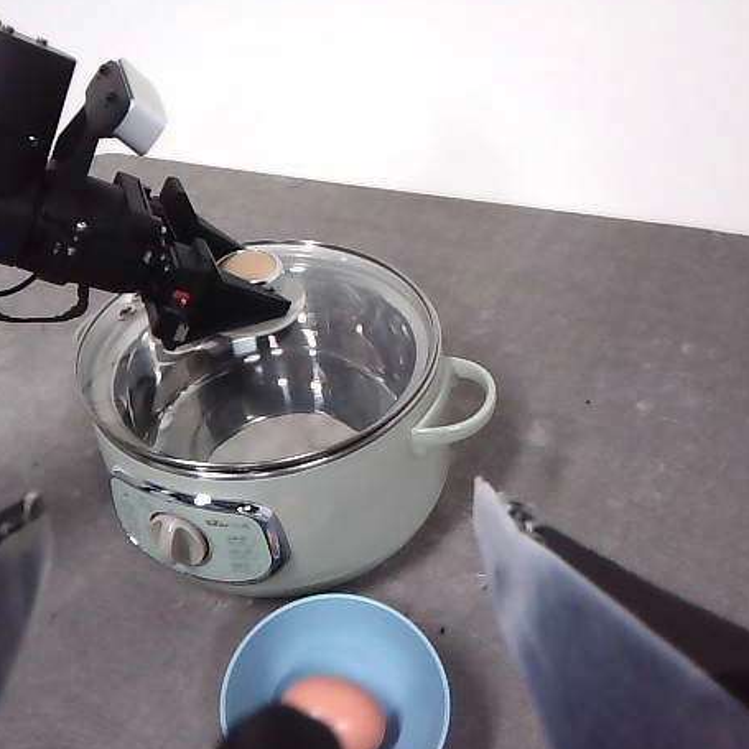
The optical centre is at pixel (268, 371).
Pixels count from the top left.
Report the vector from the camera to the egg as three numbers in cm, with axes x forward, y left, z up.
[39.6, -3.5, -18.3]
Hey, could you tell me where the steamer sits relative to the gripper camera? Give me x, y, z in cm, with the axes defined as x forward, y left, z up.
[41.4, -3.9, -6.7]
